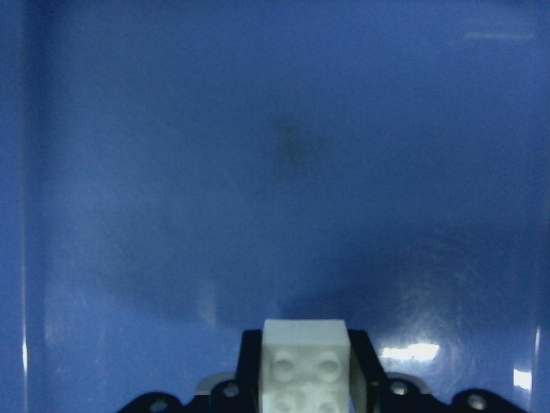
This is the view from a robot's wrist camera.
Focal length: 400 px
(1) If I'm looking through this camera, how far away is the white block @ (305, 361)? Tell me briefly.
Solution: Roughly 14.6 cm from the viewpoint.
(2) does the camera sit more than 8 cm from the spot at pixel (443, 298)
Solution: Yes
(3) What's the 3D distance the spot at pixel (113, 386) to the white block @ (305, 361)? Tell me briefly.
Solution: roughly 8.7 cm
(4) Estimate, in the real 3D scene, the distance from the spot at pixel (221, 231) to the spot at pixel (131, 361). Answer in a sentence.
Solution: I get 6.9 cm.
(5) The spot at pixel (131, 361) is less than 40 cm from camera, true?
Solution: Yes
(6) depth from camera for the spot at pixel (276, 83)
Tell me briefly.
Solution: 16.3 cm.
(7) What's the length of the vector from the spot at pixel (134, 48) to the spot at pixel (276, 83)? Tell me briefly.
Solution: Close to 6.0 cm.
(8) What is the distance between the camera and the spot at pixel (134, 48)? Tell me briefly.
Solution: About 16.2 cm.
